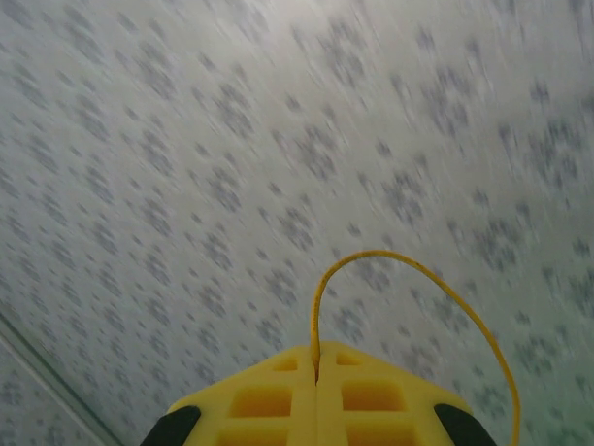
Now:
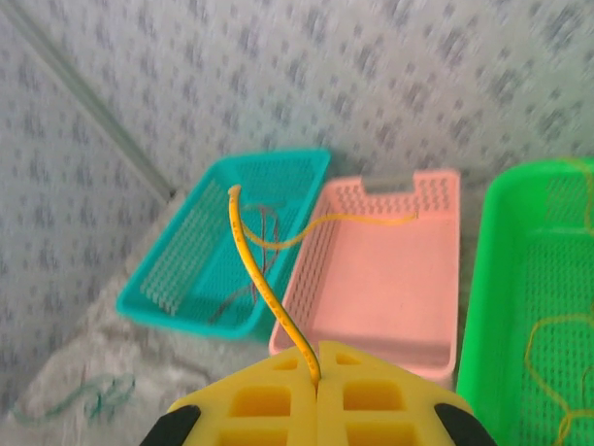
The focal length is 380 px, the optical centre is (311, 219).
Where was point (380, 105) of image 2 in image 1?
hidden
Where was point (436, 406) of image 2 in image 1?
on the gripper
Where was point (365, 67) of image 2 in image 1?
hidden
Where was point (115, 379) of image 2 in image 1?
out of view
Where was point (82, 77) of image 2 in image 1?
[66, 377]
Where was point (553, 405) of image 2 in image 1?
out of view
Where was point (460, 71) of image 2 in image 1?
hidden
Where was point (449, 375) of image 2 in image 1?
out of view
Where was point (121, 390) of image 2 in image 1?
out of view
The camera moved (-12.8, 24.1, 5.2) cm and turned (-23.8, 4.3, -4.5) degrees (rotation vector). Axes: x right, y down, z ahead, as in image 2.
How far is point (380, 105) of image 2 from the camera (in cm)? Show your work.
Match in image 1: hidden, so can't triangulate
Depth by eye ≈ 57.6 cm
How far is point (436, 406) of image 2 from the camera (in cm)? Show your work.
Match in image 1: it moves with the camera, so can't triangulate
Depth by eye ≈ 6.2 cm
